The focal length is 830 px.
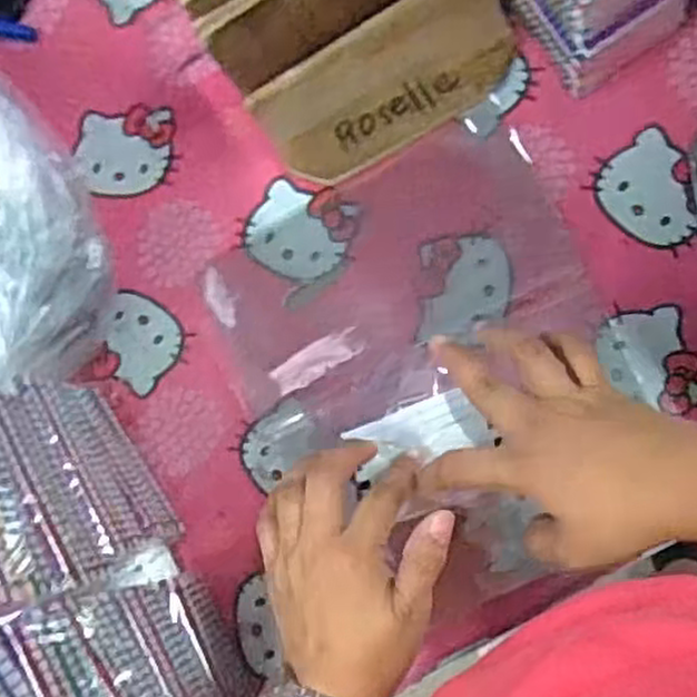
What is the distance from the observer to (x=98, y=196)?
66.9 cm

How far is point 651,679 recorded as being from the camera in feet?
0.824

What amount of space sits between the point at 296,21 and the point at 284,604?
0.370 m

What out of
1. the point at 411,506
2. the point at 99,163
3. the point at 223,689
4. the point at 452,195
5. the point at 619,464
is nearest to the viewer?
the point at 619,464

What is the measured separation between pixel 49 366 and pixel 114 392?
0.218 ft

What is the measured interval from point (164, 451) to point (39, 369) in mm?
108

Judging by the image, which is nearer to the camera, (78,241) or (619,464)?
(619,464)

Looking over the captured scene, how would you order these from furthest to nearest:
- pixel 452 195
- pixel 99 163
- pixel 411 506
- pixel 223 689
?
pixel 99 163 > pixel 452 195 > pixel 223 689 > pixel 411 506

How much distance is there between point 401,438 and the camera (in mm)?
471

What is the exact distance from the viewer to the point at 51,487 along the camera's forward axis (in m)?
0.508

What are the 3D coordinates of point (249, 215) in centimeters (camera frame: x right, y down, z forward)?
(-7.2, -9.7, 65.3)

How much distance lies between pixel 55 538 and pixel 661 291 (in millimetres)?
421

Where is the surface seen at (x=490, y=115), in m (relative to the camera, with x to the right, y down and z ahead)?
(0.103, -0.164, 0.612)

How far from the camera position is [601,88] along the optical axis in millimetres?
597

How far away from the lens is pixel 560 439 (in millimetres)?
393

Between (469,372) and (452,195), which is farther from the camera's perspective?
(452,195)

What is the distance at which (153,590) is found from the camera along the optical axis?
21.78 inches

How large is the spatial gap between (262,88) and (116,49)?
0.567ft

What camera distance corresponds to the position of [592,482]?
386 mm

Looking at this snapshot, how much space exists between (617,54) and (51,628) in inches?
20.16

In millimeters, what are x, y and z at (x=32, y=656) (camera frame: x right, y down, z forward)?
(-154, 151, 405)

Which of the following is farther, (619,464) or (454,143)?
(454,143)

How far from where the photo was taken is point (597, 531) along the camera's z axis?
1.264ft
